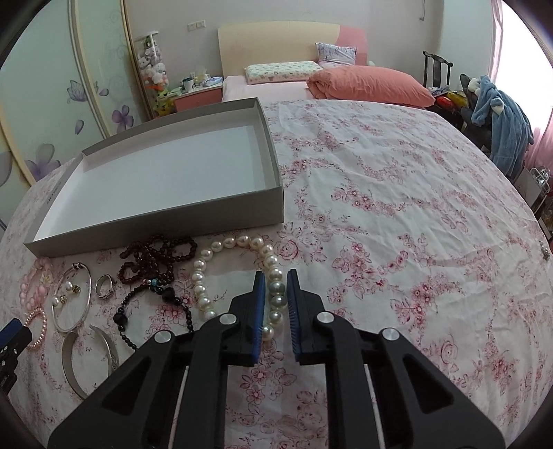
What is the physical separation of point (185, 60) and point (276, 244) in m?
2.25

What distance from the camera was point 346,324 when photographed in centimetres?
6.9

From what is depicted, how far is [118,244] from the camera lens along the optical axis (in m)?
0.14

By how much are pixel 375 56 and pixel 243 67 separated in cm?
146.5

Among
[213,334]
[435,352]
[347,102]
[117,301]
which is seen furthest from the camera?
[347,102]

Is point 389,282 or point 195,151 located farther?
point 195,151

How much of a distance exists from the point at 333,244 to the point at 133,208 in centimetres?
18.7

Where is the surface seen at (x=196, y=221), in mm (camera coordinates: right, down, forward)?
(-54, -2, 138)

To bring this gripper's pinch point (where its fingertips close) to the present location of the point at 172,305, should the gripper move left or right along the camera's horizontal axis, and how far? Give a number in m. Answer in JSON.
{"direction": "left", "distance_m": 0.068}

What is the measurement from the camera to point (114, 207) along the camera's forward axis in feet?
0.60

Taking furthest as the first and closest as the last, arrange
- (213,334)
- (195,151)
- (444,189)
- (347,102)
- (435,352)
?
(347,102) → (195,151) → (444,189) → (435,352) → (213,334)

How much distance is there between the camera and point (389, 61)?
5.433ft

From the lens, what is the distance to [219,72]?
64.24 inches

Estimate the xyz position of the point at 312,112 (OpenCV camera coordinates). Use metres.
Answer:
(0.057, -0.172, 0.293)

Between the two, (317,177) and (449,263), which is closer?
(449,263)

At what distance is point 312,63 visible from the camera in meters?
1.51

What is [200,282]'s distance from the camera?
4.99 inches

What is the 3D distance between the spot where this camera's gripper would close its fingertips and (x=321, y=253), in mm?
35

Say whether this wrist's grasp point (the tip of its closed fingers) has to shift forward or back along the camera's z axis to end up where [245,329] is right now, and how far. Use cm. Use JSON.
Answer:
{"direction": "back", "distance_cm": 5.8}

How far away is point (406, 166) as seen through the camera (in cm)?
20.0

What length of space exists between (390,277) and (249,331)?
0.331 feet

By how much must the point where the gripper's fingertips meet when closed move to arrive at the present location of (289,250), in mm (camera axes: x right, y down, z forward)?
(8, -19, 13)

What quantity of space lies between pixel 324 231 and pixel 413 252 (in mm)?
71

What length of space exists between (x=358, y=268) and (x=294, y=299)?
6.2 cm

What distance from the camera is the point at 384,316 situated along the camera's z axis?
0.11 meters

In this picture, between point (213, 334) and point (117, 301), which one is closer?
point (213, 334)

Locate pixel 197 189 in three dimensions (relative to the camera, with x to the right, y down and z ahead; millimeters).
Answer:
(-73, -32, 187)
